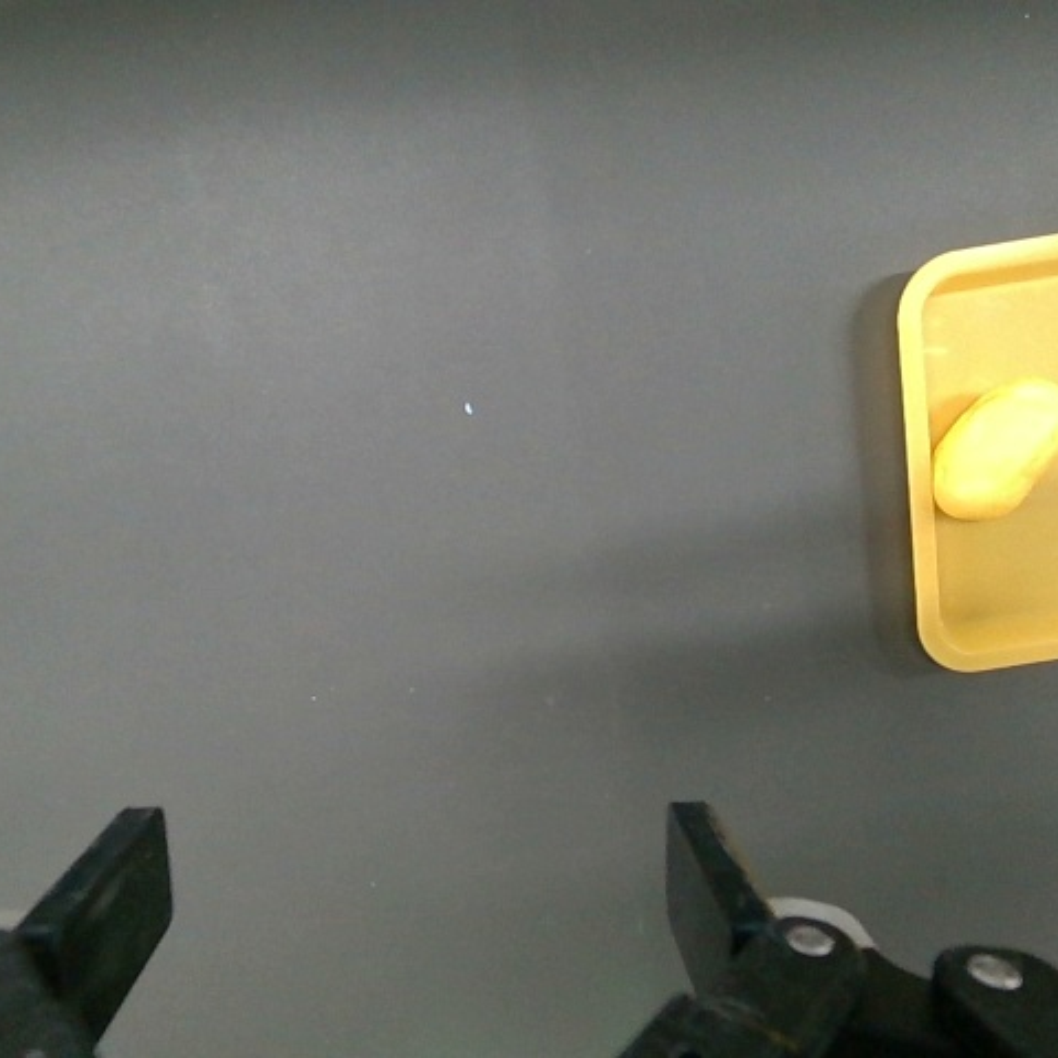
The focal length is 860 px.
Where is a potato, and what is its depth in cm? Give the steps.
Location: (1001, 446)
Edges: (959, 418), (1039, 478)
Apparent size = √((1039 − 959)² + (478 − 418)²) = 100 px
Actual size ≈ 5.5 cm
Depth = focal length × actual size / apparent size = 860 × 5.5 / 100 = 47.3 cm
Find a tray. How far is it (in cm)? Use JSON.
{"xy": [1041, 627], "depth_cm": 55.3}
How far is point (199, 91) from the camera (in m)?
0.509
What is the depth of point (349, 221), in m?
0.522
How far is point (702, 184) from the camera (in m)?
0.518
